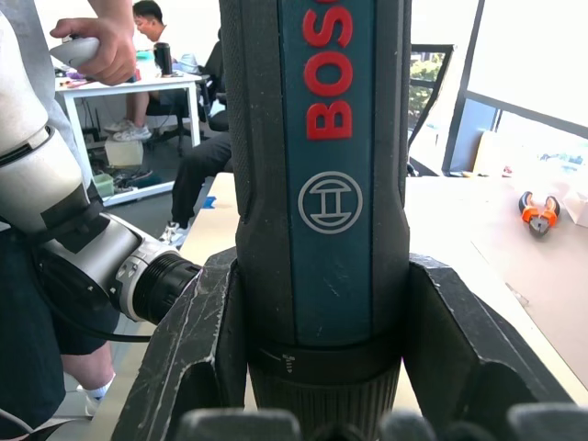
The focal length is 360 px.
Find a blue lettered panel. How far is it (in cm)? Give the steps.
Location: (317, 184)
Edges: (288, 173), (371, 173)
Apparent size = 371 - 288 = 83 px
Real size ≈ 1.5 cm
Distance from the camera = focal length × real size / apparent size = 360 × 1.5 / 83 = 6.5 cm
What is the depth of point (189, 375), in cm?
5.6
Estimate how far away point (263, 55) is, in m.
0.06
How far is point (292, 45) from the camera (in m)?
0.06
